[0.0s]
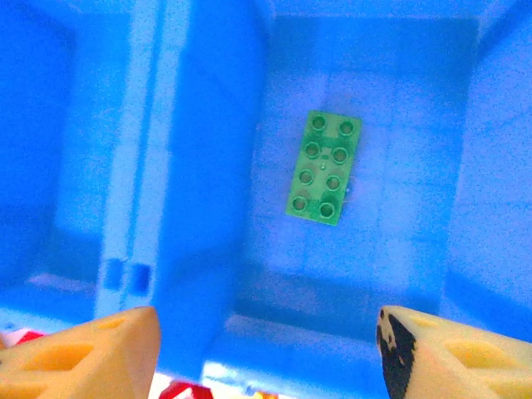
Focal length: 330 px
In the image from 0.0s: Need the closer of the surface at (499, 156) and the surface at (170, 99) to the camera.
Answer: The surface at (170, 99).
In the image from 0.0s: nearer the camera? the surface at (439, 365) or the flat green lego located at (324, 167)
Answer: The surface at (439, 365).
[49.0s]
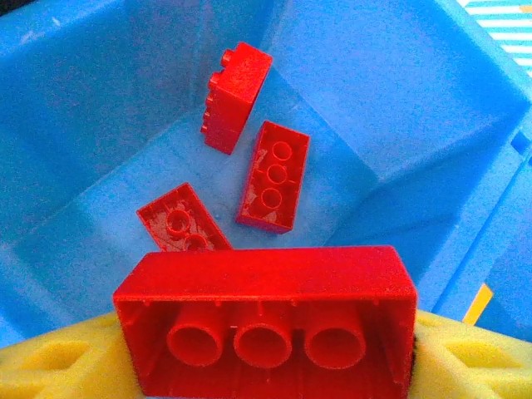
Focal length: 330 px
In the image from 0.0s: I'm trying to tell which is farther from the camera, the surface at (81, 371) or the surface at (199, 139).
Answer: The surface at (199, 139).
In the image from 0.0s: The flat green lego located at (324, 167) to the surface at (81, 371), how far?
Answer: About 6.2 inches.
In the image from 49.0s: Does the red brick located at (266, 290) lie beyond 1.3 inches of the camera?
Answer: Yes.
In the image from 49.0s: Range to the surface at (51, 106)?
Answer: About 4.7 inches.
